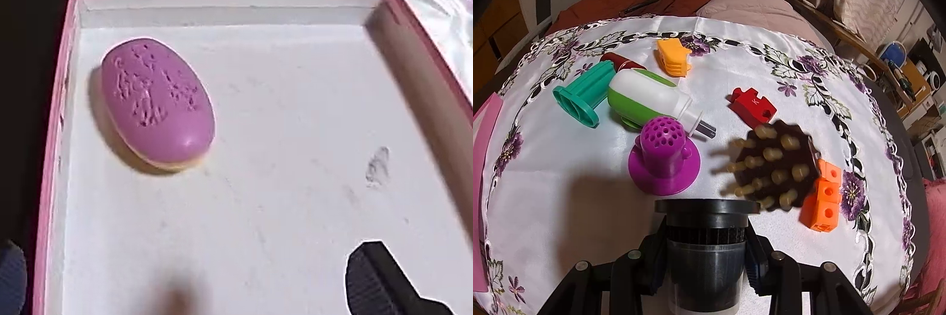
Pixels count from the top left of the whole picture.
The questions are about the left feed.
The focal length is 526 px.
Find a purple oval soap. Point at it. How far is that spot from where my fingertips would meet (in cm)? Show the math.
Where the fingertips would meet: pixel (183, 243), depth ≈ 13.1 cm
Purple oval soap: pixel (159, 103), depth ≈ 22.0 cm
Forward = object depth - fingertip depth = 22.0 - 13.1 = 8.9 cm
Right of the fingertips ≈ -1.0 cm
Down from the fingertips ≈ -3.6 cm
Distance = √(forward² + right² + down²) = √(8.9² + (-1.0)² + (-3.6)²) = 9.7 cm
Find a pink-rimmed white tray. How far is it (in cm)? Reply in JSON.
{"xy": [470, 106], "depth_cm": 22.7}
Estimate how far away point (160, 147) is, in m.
0.213
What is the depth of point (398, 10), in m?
0.288
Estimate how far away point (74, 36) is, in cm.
26.1
